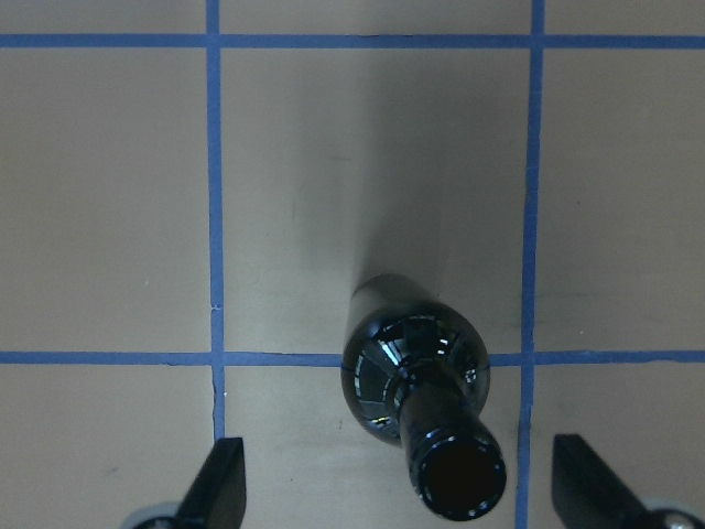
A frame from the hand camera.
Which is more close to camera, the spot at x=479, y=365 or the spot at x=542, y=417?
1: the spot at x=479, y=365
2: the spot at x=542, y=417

1: the spot at x=479, y=365

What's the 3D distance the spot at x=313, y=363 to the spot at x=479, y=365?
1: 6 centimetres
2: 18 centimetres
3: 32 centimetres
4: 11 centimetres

2: 18 centimetres

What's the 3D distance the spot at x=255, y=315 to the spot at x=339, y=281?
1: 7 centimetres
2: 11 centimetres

1: 7 centimetres

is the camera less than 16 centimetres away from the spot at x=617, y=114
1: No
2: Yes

1: No

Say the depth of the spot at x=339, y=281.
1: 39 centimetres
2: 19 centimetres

1: 39 centimetres

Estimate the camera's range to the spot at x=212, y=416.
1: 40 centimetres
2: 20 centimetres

1: 40 centimetres

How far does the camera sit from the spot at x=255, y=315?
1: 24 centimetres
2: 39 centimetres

2: 39 centimetres

